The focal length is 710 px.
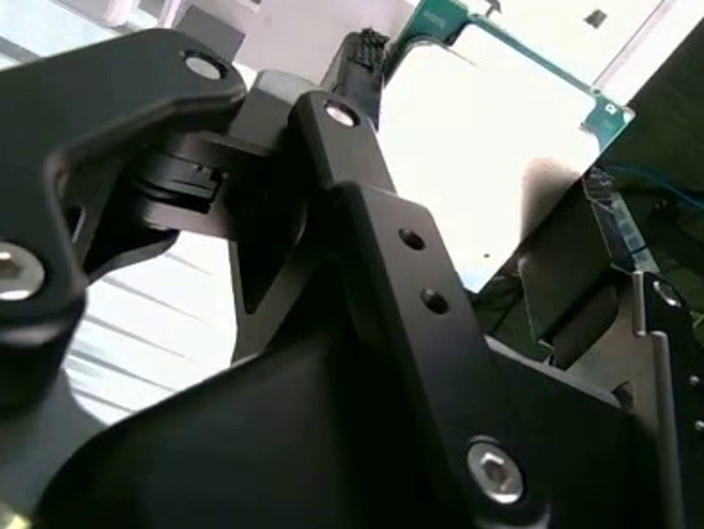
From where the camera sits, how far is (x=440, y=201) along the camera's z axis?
0.16 metres

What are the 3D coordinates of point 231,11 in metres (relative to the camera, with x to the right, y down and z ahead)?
(-0.053, -0.113, 0.328)

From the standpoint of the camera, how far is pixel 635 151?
1247 mm

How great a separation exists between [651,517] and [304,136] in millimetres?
70

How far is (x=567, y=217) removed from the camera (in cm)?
15.5

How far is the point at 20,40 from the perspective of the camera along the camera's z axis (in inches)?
13.91

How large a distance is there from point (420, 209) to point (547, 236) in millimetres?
71

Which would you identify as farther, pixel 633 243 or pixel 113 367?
pixel 113 367

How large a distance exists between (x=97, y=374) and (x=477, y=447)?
47.3cm

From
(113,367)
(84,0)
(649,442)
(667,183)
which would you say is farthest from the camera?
(667,183)

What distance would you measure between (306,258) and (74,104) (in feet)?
0.11

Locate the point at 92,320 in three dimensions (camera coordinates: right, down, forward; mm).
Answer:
(-165, 36, 465)

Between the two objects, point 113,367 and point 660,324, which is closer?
point 660,324

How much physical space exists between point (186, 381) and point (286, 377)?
0.44 m

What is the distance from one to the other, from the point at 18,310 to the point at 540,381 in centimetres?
6.4

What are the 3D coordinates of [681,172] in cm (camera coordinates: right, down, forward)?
(60.9, -17.1, 126.9)

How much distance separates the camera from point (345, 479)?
0.228 ft

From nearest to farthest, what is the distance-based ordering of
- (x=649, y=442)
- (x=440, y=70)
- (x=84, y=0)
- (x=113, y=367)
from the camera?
(x=649, y=442), (x=440, y=70), (x=84, y=0), (x=113, y=367)

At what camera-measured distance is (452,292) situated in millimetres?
88

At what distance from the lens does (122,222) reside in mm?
114

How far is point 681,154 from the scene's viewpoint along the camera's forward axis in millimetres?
1244

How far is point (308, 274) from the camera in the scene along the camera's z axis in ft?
0.33

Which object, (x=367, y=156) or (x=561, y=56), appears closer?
(x=367, y=156)
